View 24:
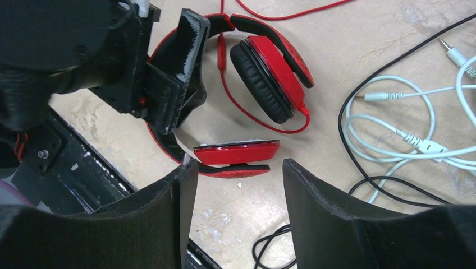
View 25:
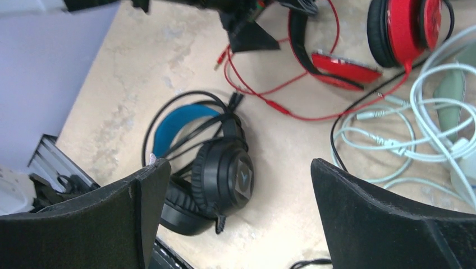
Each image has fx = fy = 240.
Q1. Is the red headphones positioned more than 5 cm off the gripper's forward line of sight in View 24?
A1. no

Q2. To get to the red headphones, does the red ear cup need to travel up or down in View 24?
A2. up

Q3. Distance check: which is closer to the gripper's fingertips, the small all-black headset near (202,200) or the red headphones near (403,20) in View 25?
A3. small all-black headset

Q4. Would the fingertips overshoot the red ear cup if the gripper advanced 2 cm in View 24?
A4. no

